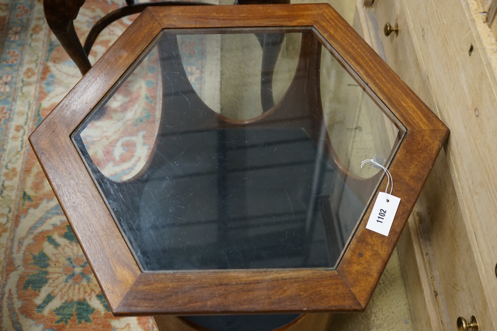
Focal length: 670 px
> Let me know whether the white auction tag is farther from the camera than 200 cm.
no
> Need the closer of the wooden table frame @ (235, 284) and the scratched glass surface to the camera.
the wooden table frame
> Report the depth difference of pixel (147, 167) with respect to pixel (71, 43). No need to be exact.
-29 cm
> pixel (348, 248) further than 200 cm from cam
no
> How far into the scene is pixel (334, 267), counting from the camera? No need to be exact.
81 cm
